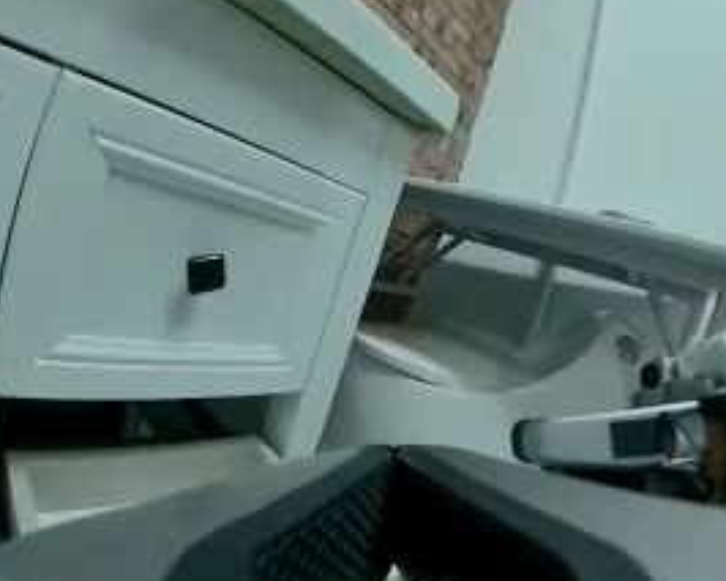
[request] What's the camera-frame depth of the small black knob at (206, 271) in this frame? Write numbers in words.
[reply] Twelve inches
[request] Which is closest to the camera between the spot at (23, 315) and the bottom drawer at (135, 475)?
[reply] The spot at (23, 315)
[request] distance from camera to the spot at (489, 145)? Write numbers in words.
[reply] Fifty inches
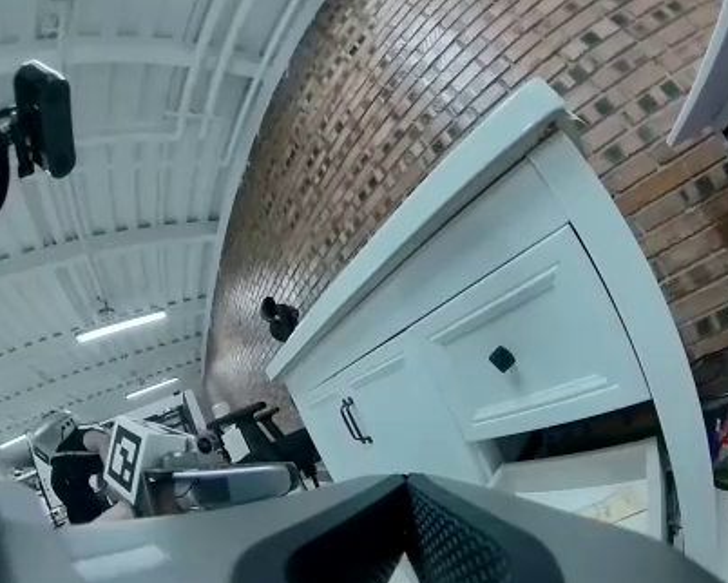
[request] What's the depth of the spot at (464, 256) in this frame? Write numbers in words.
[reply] Fourteen inches
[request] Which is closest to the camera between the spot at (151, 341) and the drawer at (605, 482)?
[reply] The drawer at (605, 482)
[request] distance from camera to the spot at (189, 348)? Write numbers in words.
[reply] One hundred sixty-five inches
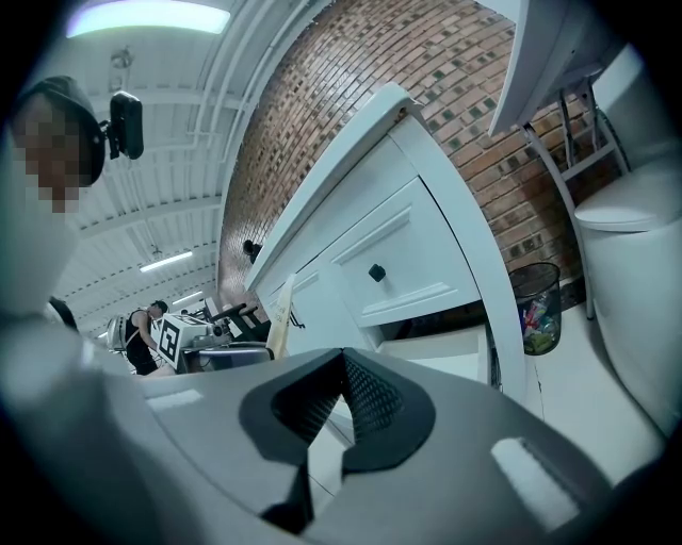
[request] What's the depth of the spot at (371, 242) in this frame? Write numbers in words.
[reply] Twelve inches
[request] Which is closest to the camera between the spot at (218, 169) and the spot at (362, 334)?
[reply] The spot at (362, 334)
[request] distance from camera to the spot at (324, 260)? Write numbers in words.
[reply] Sixteen inches
